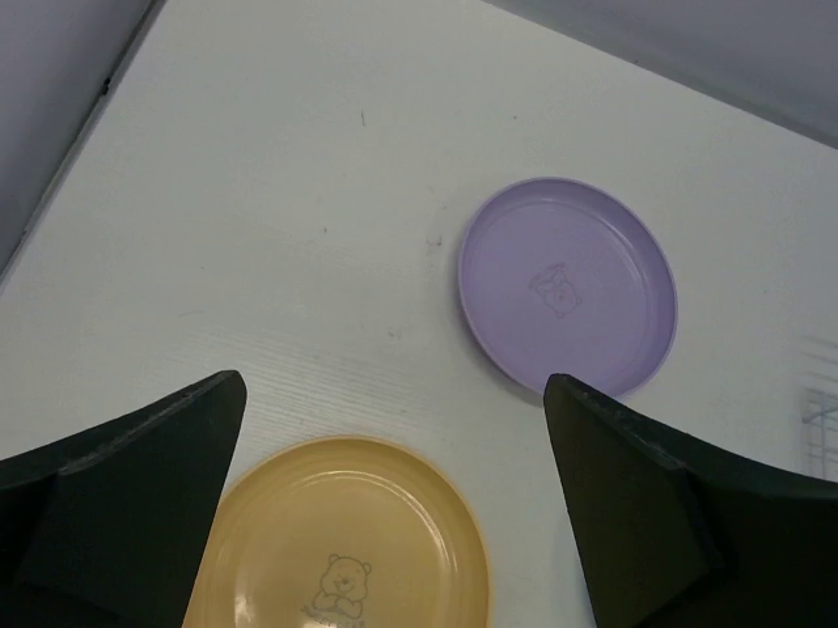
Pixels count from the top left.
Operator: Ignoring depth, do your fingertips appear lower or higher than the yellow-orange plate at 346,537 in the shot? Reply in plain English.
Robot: In the shot, the fingertips appear higher than the yellow-orange plate at 346,537.
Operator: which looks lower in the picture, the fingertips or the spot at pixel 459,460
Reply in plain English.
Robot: In the picture, the spot at pixel 459,460 appears lower than the fingertips.
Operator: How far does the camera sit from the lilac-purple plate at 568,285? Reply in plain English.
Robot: I'd estimate 44.5 centimetres.
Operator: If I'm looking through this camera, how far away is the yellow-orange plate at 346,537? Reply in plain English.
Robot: Looks like 34.8 centimetres.
